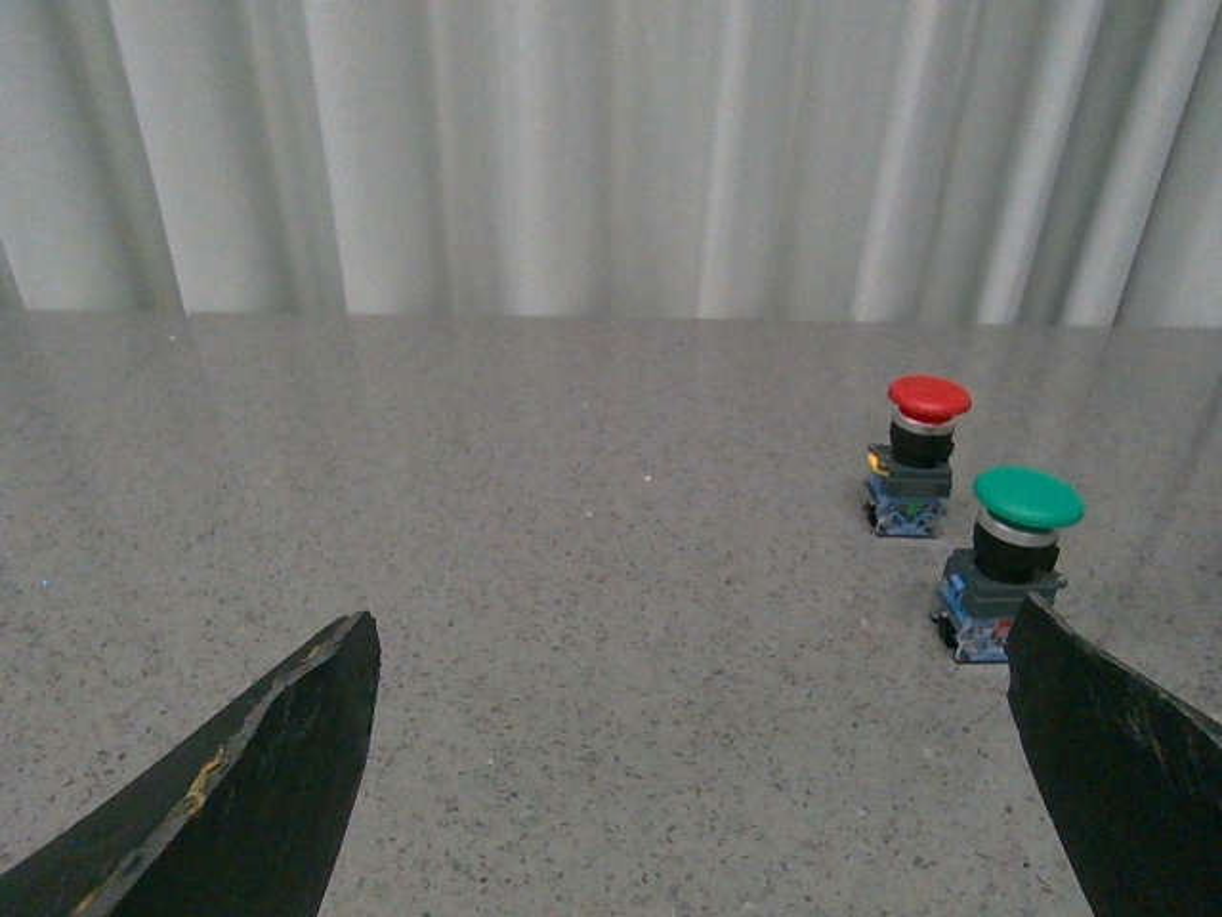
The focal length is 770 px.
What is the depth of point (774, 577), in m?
0.36
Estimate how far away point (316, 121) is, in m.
0.61
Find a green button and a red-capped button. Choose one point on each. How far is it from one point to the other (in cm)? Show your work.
Green button: at (1024, 497), depth ~ 28.0 cm
Red-capped button: at (930, 400), depth ~ 35.3 cm
Offset in the image plane ~ 4.3 cm
Depth offset = 35.3 - 28.0 = 7.3 cm
Total distance = sqrt(offset in the image plane**2 + depth offset**2) = sqrt(4.3**2 + 7.3**2) = 8.5 cm
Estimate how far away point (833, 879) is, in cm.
22.7
